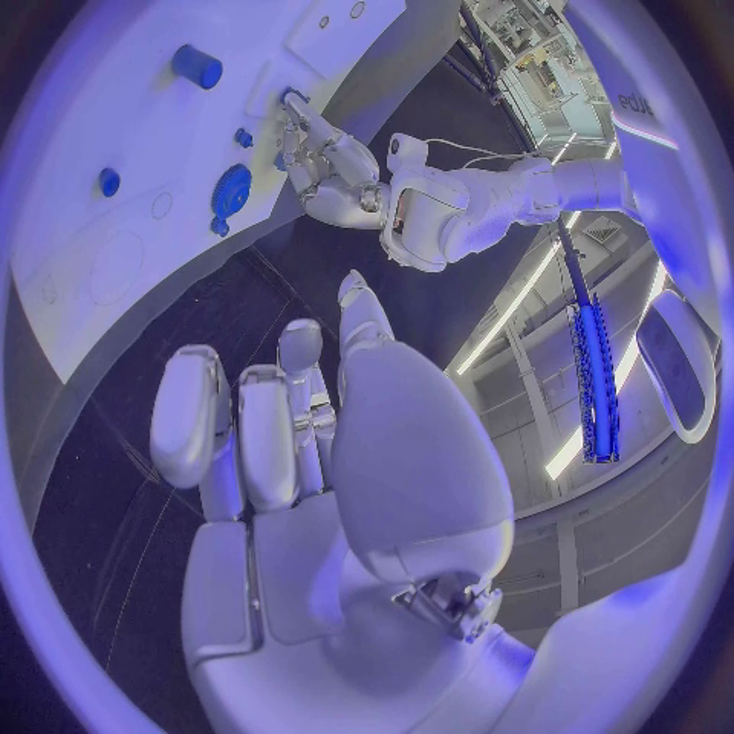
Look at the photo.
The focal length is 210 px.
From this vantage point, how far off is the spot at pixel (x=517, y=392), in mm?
2201 millimetres
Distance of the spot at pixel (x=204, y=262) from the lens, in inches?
9.6 inches
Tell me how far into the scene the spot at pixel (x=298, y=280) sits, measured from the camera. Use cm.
83.4 centimetres
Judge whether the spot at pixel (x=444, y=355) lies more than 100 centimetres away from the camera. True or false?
true
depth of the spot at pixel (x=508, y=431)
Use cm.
224.1 centimetres
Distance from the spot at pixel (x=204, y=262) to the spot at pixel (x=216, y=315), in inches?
21.2 inches
